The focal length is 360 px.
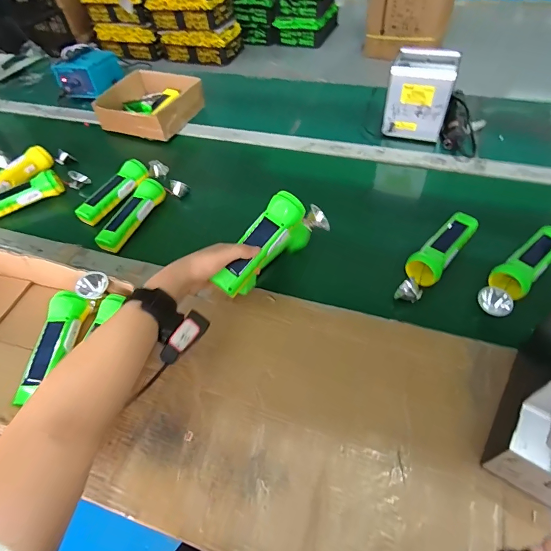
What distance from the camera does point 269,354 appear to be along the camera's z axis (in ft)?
1.775

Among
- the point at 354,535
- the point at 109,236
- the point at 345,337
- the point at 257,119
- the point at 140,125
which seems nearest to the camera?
the point at 354,535

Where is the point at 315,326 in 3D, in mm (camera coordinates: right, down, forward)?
(62, 79, 555)

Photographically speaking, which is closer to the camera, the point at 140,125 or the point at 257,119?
the point at 140,125

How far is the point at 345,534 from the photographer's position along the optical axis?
1.251 ft

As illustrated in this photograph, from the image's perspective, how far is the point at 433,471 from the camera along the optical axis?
0.404 meters

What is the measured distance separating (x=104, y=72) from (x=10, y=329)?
2.566 feet

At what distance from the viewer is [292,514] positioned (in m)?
0.398

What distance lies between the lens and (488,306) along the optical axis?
529 millimetres

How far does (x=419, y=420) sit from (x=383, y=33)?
106.58 inches

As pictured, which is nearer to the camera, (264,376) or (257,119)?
(264,376)

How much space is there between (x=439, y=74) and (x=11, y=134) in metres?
1.150

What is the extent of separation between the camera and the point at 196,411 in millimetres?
478

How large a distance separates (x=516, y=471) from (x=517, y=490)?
0.117ft

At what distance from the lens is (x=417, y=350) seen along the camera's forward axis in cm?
49.5

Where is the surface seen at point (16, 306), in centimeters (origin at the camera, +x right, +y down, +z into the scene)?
(-42.0, 5.1, 59.9)

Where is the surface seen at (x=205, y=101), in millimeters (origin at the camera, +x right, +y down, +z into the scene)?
(-188, -471, 996)

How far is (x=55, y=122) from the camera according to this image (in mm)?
1082

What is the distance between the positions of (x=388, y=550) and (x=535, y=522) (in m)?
0.156

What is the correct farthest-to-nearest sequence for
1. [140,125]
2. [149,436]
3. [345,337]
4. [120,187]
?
1. [140,125]
2. [120,187]
3. [345,337]
4. [149,436]

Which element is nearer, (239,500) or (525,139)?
(239,500)

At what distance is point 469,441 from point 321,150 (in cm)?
66.1

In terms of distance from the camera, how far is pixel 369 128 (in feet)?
2.869
